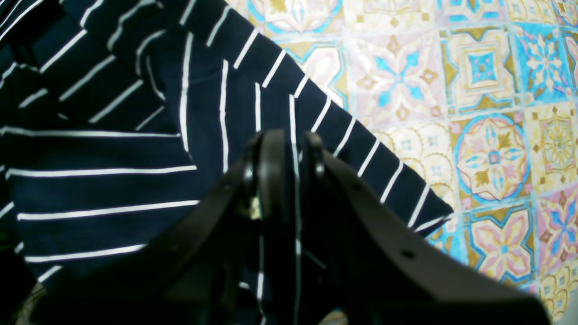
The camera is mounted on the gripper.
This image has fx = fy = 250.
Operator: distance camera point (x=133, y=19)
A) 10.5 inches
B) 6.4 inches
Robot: B
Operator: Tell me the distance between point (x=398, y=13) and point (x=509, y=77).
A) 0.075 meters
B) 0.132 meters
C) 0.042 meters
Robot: B
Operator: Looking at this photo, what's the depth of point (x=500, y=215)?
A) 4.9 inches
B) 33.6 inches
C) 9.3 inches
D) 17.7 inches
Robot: C
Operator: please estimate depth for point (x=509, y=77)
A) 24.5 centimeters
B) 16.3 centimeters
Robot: A
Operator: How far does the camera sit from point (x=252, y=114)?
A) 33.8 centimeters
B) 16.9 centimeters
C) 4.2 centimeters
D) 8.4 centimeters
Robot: B
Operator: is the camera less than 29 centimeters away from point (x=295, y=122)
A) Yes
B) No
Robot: A
